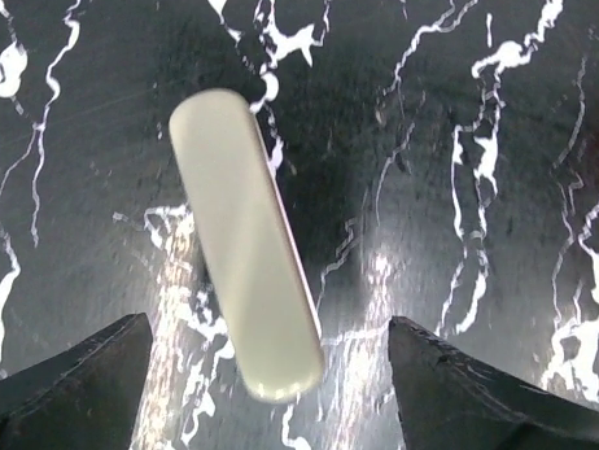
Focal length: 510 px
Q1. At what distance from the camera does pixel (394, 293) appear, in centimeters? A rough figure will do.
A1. 21 cm

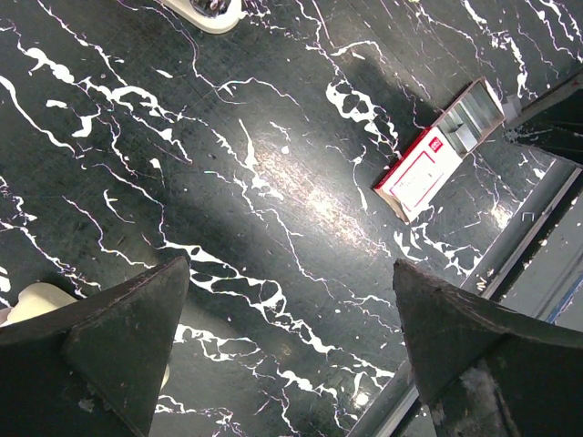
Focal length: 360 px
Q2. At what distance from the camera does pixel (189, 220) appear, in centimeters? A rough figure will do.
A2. 25 cm

